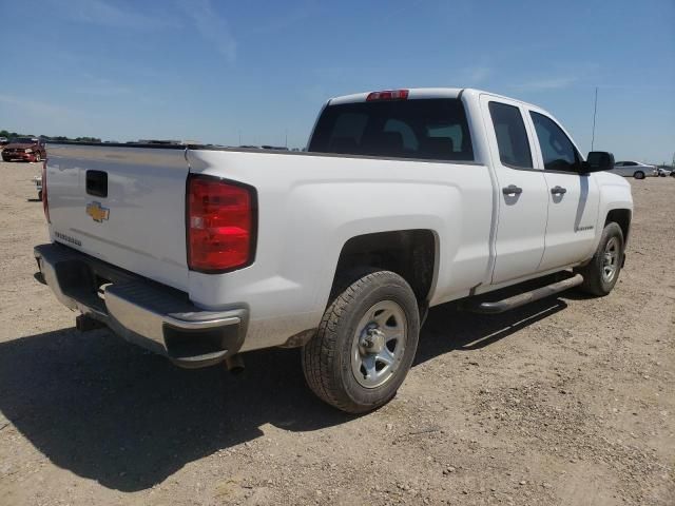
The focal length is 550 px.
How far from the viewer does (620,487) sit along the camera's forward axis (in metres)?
2.62

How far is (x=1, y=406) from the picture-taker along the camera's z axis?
10.8ft

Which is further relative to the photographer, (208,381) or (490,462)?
(208,381)

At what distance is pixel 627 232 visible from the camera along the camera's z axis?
6387 millimetres

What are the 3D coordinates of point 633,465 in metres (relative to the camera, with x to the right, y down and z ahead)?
(1.52, 1.09, 2.81)

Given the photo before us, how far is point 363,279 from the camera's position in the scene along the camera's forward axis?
3055 mm

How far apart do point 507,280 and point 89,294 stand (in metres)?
3.05

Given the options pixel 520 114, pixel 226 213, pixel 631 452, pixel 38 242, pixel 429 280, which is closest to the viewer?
pixel 226 213

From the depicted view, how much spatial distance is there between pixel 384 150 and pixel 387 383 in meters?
2.01

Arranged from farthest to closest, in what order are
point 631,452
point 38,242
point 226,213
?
point 38,242 → point 631,452 → point 226,213

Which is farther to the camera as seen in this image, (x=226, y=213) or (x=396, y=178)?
(x=396, y=178)

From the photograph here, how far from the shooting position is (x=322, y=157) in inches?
108

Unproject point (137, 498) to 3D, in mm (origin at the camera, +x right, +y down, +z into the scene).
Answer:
(-904, 1109, 2471)

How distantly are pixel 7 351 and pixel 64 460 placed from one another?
1754mm

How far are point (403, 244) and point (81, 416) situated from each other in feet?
7.15

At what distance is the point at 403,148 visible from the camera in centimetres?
442

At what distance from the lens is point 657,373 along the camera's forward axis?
3.99m

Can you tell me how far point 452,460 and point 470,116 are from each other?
2417 mm

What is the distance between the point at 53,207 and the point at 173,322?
1.87m

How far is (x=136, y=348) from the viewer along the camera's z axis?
421cm

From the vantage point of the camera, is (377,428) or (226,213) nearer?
(226,213)

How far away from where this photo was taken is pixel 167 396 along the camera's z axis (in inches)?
136

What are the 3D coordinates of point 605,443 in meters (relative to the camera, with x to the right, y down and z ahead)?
(1.48, 1.05, 3.01)
